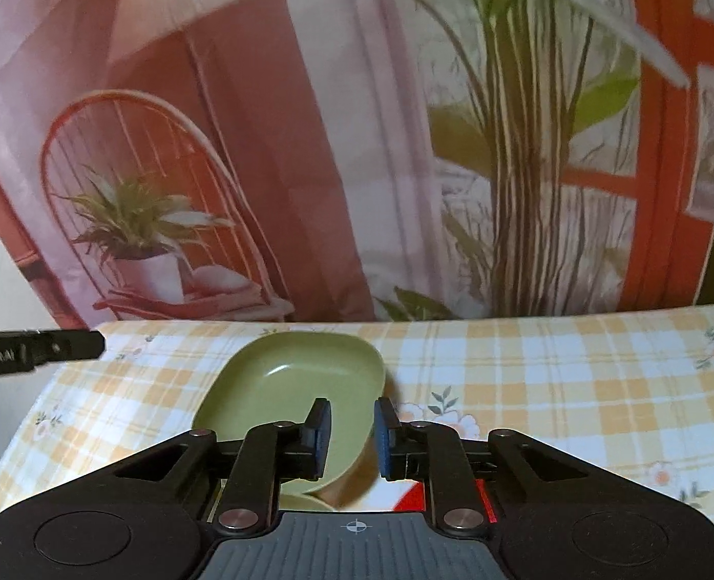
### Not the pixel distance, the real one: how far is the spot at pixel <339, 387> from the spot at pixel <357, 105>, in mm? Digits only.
244

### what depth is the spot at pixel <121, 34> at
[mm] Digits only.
286

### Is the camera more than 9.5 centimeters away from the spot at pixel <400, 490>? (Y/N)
Y

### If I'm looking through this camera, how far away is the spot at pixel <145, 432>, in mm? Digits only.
316

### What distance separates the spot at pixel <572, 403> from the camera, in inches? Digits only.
9.8

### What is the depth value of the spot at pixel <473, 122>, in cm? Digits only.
29.5

